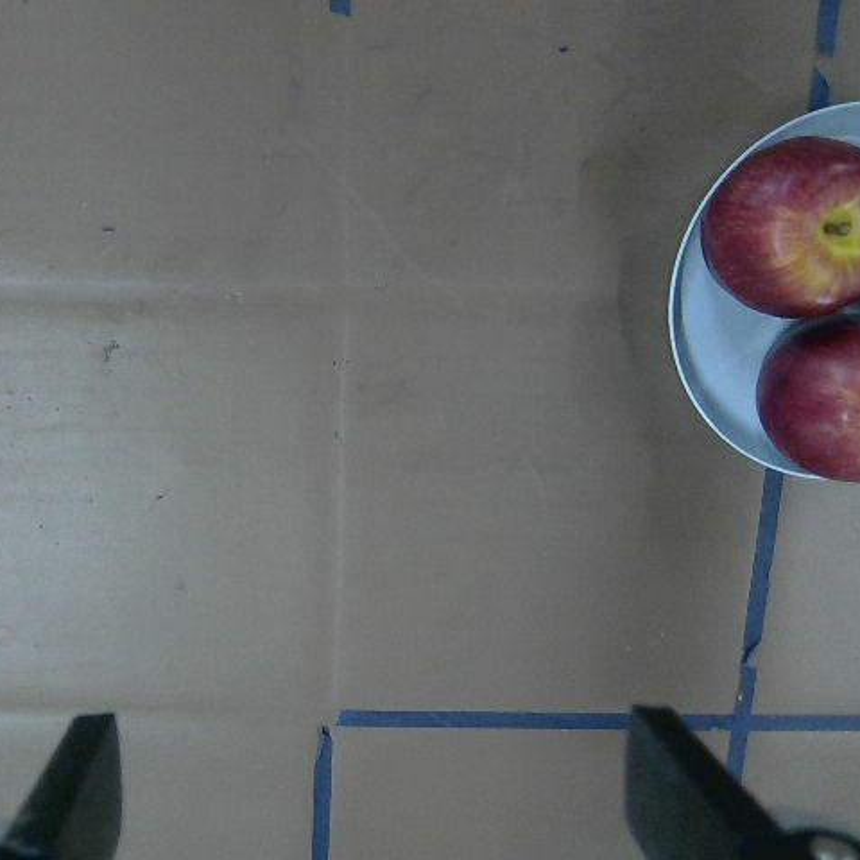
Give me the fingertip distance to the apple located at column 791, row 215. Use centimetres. 30.7 cm
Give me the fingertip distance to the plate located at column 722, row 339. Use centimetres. 34.1 cm
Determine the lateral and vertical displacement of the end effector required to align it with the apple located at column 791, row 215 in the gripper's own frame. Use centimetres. right: 19.2 cm and up: 13.1 cm
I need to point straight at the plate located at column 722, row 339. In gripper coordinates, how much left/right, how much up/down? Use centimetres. right: 19.8 cm and up: 8.0 cm
